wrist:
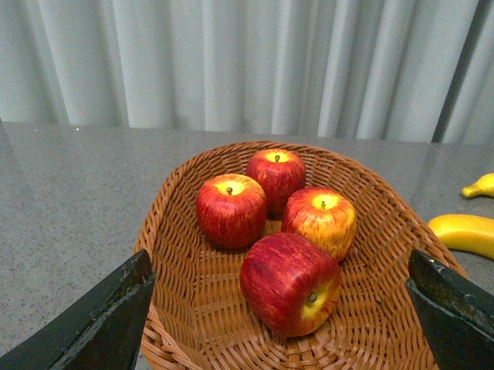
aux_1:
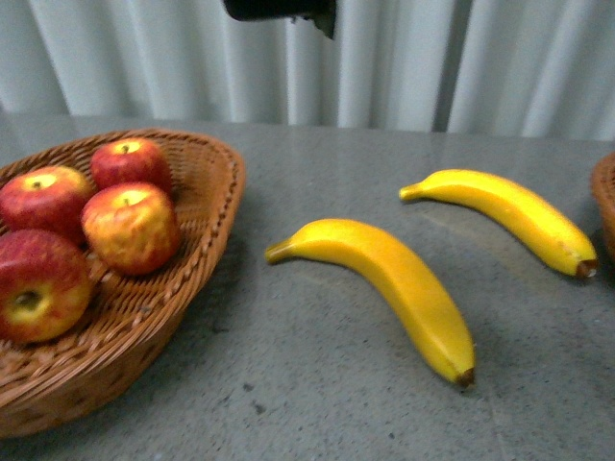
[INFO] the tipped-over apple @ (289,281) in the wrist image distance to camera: 0.197 m.
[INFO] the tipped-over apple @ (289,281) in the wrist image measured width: 0.075 m.
